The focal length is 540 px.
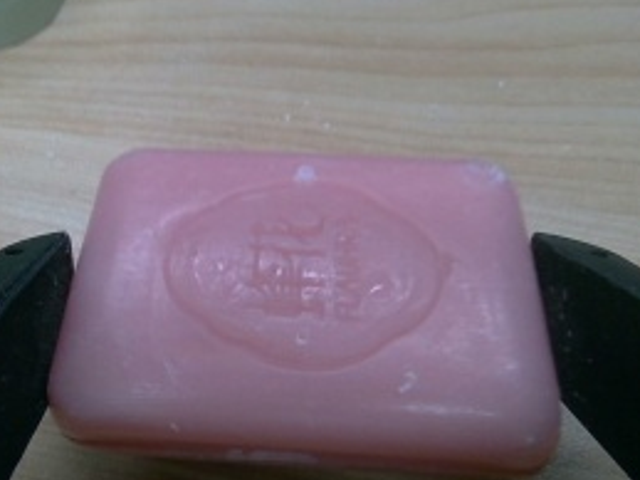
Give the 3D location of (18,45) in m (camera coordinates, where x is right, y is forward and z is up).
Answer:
(-0.087, 0.146, 0.056)

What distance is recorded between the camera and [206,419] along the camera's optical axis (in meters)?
0.071

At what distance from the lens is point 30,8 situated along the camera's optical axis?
0.143 meters

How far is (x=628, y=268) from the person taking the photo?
0.274 ft

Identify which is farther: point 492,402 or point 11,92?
point 11,92

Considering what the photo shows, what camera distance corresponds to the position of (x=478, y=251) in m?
0.085

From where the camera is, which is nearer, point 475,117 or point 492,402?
point 492,402

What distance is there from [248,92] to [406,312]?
86mm

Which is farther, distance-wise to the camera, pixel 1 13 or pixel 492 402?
pixel 1 13

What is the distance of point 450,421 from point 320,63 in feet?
0.351

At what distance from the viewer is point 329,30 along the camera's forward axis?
0.514 ft

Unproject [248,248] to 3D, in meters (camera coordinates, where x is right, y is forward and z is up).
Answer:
(-0.011, 0.081, -0.001)

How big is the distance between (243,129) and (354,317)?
74 millimetres

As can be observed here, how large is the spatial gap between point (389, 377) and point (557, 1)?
14.4 centimetres

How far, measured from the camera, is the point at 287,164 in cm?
8.9

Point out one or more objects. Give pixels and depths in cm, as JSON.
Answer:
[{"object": "pink soap bar", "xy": [302, 308], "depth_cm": 7.8}]

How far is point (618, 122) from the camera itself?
14.7cm

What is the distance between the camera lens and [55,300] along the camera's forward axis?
78 mm
